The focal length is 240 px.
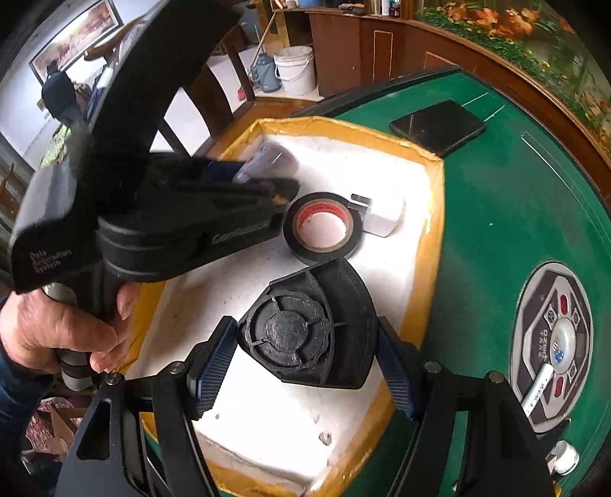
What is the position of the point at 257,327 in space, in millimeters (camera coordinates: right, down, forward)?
(-22, 33, 108)

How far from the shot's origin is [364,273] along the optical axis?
0.571ft

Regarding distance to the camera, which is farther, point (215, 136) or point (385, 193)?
point (215, 136)

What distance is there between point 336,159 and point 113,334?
0.224 m

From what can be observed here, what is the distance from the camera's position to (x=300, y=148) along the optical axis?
21.4 centimetres

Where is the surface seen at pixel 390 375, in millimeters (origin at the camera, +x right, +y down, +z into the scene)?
(37, 50, 87)

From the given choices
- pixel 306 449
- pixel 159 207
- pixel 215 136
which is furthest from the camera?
pixel 215 136

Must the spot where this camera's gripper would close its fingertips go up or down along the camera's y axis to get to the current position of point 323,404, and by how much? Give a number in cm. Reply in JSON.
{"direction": "down", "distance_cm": 6.6}

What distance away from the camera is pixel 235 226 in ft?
0.280

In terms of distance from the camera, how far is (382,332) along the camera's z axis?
0.329 ft

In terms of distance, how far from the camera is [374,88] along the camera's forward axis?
10.56 inches

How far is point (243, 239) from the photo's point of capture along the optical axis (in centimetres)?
9.4

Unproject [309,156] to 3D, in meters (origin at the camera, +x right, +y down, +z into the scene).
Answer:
(0.005, -0.099, 0.215)

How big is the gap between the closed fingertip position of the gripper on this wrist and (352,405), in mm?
75

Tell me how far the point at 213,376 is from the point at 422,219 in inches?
7.32

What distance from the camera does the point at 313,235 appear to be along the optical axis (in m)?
0.185

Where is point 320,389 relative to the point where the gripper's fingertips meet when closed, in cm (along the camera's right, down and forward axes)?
(1.0, 5.6, 1.7)

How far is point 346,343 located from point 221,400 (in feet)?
0.389

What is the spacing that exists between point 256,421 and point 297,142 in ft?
0.804

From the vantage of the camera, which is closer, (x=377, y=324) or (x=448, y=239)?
(x=377, y=324)

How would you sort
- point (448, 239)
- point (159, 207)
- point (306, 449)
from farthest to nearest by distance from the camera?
point (448, 239), point (306, 449), point (159, 207)

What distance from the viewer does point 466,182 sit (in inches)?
7.78

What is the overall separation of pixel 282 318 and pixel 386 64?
1.444m

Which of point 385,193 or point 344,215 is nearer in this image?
point 385,193

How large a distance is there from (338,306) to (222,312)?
10.7 centimetres

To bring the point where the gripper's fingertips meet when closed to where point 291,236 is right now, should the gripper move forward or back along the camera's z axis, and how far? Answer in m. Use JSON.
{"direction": "forward", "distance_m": 0.046}

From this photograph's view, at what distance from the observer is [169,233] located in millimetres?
60
